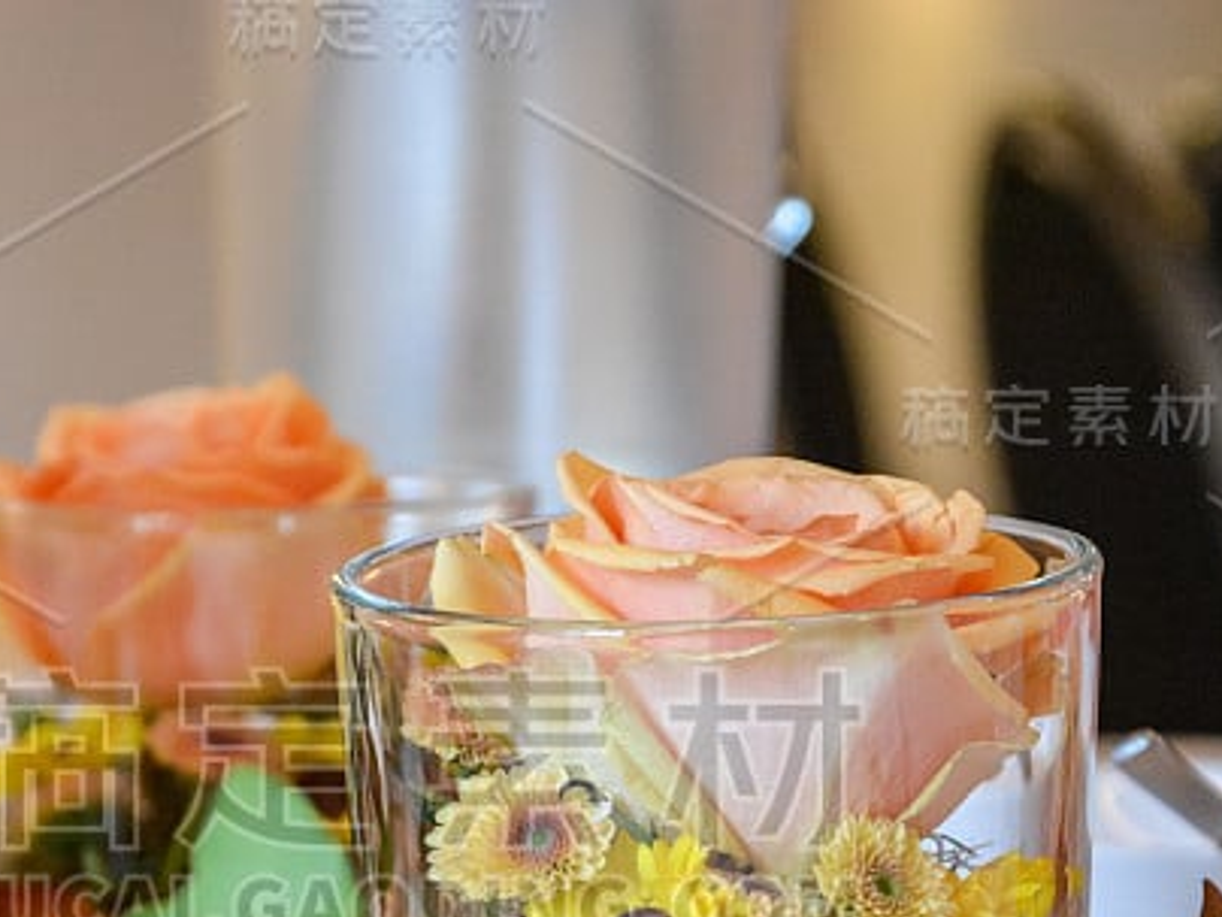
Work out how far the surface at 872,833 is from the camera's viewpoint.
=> The depth is 44.0 cm.
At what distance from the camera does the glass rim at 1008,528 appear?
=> It's 47.7 cm away.
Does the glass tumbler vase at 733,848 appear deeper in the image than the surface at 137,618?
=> no
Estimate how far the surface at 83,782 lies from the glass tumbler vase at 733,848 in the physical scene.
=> Just about 21.1 cm.
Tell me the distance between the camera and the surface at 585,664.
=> 44.1 cm or so.
